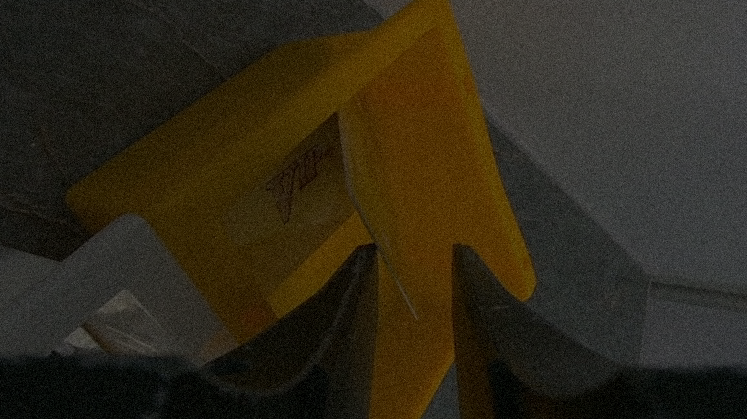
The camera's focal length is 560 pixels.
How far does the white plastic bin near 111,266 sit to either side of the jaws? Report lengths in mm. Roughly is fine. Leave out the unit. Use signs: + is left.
55
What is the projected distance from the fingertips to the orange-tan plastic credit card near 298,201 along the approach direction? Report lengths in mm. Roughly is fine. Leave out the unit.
47
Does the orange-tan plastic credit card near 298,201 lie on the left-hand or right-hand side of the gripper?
left
